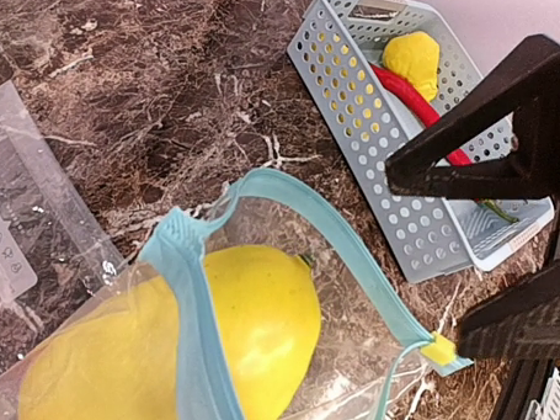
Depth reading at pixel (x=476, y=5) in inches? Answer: 22.5
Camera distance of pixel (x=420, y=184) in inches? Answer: 5.6
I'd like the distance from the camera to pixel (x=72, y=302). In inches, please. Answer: 9.3
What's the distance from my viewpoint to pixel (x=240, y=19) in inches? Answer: 16.3
